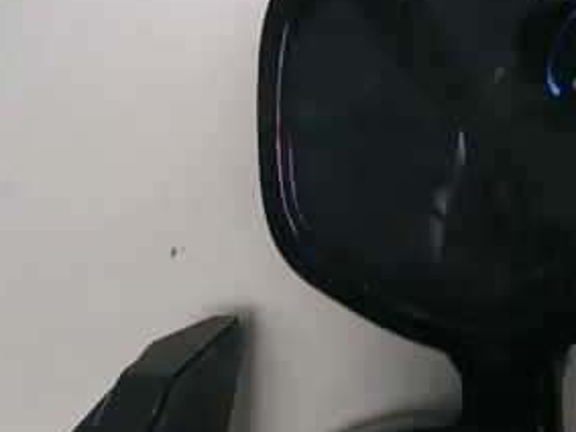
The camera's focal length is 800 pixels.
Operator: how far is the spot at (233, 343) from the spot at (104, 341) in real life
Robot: The distance is about 2.3 cm.
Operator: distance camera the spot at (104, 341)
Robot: The camera is 13.0 cm from the spot at (104, 341).
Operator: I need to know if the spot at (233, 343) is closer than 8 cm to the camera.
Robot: no
